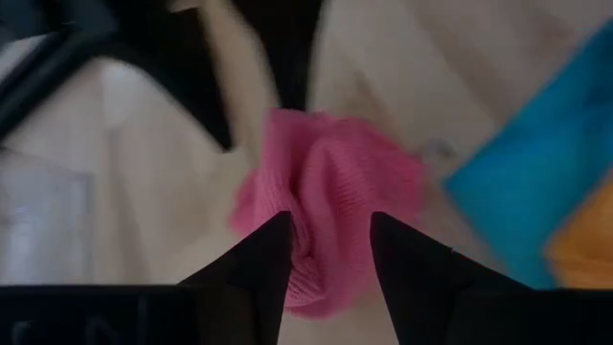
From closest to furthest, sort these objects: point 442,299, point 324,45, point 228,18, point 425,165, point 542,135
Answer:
point 442,299 → point 542,135 → point 425,165 → point 324,45 → point 228,18

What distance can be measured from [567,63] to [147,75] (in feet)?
0.646

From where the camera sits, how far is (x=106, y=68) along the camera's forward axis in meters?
0.334

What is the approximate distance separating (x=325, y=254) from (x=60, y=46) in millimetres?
403

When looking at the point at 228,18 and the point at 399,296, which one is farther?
the point at 228,18

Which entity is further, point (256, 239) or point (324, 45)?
point (324, 45)

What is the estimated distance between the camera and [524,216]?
0.128 metres

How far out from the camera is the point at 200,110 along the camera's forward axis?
0.151 metres

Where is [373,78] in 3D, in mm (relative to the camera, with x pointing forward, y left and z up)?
(192, -40, 60)

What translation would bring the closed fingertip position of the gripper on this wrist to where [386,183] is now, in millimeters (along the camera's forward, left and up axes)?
(44, -28, 15)

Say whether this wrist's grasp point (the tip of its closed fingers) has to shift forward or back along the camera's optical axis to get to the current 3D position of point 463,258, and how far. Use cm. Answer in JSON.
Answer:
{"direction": "back", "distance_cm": 3.9}

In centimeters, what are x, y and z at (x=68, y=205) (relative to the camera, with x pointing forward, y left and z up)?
(29.7, 23.3, -2.9)

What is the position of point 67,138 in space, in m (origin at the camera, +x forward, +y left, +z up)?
(0.331, 0.261, 0.040)

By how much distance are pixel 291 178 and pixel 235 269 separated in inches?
3.38

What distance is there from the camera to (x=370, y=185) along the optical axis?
0.147m

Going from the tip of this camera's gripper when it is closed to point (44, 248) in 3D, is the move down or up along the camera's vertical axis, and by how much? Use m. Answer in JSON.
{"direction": "down", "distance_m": 0.052}

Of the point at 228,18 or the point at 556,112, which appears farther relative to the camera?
the point at 228,18

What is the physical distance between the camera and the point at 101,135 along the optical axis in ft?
0.998

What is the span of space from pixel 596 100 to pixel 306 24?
0.407 ft

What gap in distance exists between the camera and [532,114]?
0.143 metres

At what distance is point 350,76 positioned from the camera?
0.654 feet

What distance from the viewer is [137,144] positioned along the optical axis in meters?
0.276

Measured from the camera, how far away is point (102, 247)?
0.853 ft

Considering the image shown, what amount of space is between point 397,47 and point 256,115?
10.5 cm

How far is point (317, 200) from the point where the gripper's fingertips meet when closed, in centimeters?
3.5

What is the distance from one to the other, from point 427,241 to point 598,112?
10.8 cm

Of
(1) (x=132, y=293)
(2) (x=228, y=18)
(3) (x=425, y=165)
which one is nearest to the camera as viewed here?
(1) (x=132, y=293)
